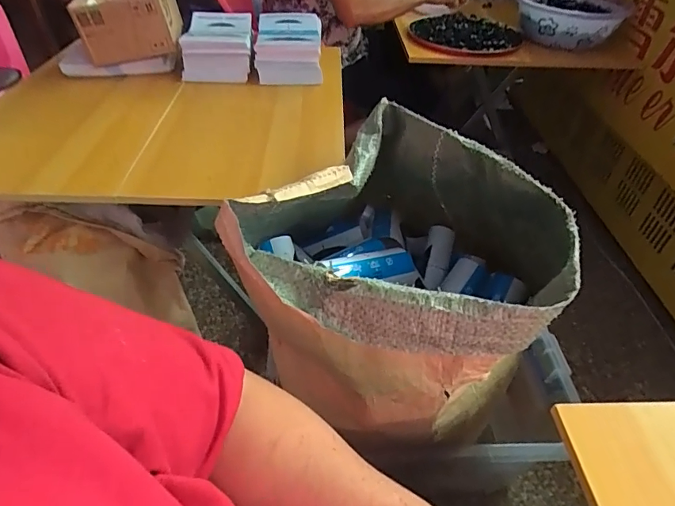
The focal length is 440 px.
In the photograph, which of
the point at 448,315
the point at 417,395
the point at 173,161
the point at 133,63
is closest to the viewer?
the point at 448,315

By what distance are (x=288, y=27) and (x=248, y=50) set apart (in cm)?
15.3

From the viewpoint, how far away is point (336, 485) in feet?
0.89

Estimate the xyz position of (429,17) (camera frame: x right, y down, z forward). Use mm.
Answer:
(275, -703, 1305)

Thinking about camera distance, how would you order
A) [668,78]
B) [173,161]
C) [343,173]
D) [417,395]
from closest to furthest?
[417,395] → [343,173] → [173,161] → [668,78]

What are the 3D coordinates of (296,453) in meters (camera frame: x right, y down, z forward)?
(-0.025, 0.124, 0.280)

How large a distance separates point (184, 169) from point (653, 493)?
93.4cm

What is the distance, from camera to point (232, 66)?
0.83 metres

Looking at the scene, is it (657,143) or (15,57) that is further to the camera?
(15,57)

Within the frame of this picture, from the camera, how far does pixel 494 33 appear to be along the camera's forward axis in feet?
3.98

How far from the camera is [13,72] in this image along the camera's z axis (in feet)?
4.14

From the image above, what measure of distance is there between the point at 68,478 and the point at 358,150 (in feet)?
1.52

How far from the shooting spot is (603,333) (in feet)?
3.88

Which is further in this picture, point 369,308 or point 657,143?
point 657,143

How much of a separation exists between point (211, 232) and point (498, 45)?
953mm

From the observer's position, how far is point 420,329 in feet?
1.14

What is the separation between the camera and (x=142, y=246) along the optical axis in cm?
69.5

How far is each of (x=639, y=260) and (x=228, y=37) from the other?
48.88 inches

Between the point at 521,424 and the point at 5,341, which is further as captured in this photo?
the point at 521,424

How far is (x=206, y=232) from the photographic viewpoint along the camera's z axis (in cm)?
129.1

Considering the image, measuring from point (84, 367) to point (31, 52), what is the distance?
6.249 ft

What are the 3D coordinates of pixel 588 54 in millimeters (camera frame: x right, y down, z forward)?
(708, -562, 1245)

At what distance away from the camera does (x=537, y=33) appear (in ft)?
3.90
